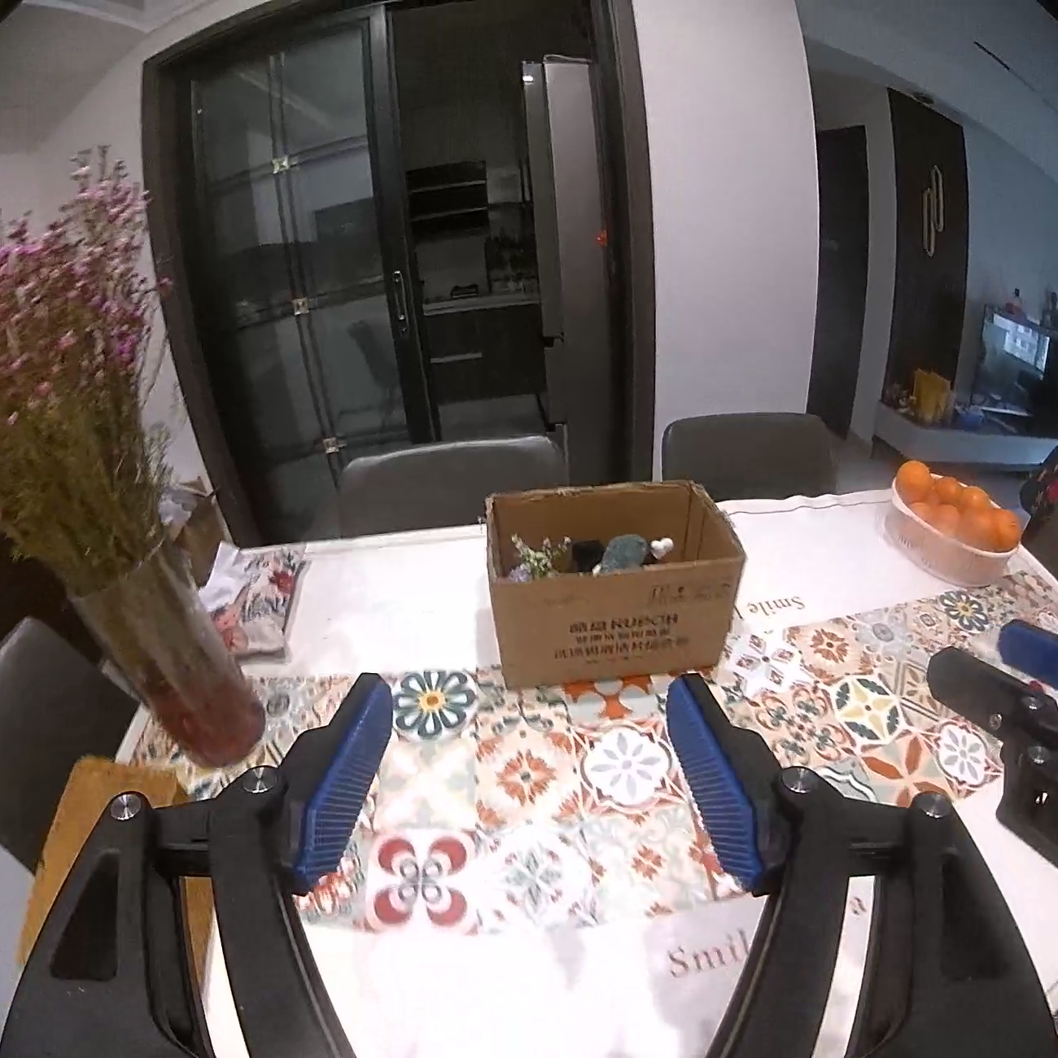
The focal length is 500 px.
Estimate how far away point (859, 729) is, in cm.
41.3
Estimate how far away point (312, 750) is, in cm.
9.0
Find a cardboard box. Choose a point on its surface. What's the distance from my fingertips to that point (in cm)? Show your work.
Where the fingertips would meet: at (528, 684), depth: about 13.1 cm
Cardboard box: at (654, 618), depth: about 45.9 cm
Ahead = object depth - fingertip depth = 45.9 - 13.1 = 32.8 cm
Right of the fingertips: about 11.9 cm
Down from the fingertips: about 2.7 cm
Distance = sqrt(ahead^2 + right^2 + down^2) = sqrt(32.8^2 + 11.9^2 + 2.7^2) = 35.0 cm
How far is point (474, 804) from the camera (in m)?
0.405
